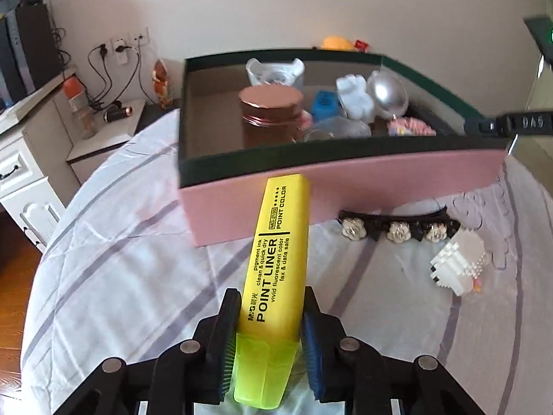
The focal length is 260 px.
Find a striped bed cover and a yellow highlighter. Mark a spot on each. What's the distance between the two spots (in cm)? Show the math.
Striped bed cover: pixel (121, 285), depth ≈ 13.4 cm
Yellow highlighter: pixel (271, 314), depth ≈ 9.0 cm
Gap in the image plane ≈ 8.6 cm
Depth gap = 13.4 - 9.0 = 4.4 cm
Distance = √(gap in the image plane² + depth gap²) = √(8.6² + 4.4²) = 9.7 cm
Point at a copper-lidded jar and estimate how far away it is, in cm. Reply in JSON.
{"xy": [271, 107], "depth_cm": 15.9}
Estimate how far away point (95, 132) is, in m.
0.853
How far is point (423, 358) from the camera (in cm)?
6.2
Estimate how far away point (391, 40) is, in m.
1.070
